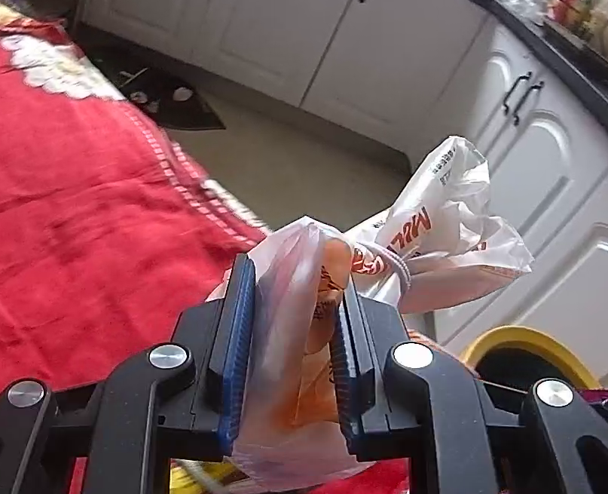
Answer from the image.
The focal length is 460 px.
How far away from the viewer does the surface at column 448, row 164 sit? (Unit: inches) 7.4 inches.
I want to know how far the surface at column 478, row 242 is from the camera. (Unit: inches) 7.1 inches.
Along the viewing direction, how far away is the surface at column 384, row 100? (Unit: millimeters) 1479 millimeters.
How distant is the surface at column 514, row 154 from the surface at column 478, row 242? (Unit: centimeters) 91.3 centimeters.
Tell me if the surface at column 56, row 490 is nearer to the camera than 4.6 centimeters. No.
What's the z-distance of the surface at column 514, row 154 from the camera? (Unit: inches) 38.3 inches.
